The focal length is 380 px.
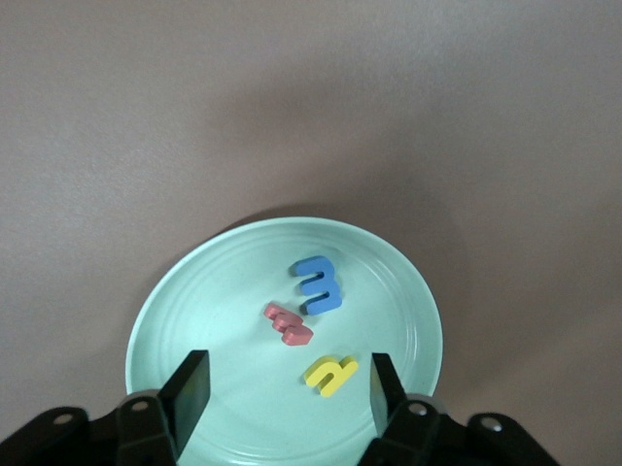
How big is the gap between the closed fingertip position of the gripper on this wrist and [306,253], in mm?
94

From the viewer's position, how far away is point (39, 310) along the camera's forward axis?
0.741ft

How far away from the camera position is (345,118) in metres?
0.232

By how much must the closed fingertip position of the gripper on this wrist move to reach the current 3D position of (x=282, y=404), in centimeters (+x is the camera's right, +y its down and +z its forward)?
(-1.2, 5.7, 10.3)

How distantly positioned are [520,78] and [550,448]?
0.313 metres

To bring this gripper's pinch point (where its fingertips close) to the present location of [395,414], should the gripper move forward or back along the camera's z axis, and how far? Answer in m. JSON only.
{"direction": "back", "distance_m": 0.053}

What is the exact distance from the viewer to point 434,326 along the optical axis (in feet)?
0.815

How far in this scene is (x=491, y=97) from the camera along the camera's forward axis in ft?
0.805

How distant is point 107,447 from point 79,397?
0.178m

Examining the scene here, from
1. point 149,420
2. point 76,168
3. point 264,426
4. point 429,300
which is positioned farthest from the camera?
point 264,426

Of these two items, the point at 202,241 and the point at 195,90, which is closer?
the point at 195,90

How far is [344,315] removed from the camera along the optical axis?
258mm

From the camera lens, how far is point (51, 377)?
237 millimetres

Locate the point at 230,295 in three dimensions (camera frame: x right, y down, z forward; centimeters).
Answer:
(-5.3, 3.7, 24.1)

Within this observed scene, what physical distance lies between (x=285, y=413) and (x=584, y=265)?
25.5cm

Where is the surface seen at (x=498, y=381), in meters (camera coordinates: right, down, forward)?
(0.149, 0.116, 0.302)

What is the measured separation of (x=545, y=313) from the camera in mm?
295

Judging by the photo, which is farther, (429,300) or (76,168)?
(429,300)

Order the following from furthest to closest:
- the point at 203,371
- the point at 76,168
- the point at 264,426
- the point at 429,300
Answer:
the point at 264,426 > the point at 429,300 > the point at 76,168 > the point at 203,371

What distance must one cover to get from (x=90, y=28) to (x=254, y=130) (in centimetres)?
9.8

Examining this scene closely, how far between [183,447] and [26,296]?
164mm

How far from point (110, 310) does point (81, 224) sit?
0.056 metres

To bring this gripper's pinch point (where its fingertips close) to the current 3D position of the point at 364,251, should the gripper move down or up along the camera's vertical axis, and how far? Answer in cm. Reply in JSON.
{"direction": "up", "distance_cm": 5.3}

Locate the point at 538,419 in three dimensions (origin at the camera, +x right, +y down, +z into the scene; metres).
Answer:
(0.193, 0.157, 0.320)

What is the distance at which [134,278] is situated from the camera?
23.2cm

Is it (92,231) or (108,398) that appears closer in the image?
(92,231)

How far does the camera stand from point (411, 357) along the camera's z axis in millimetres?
266
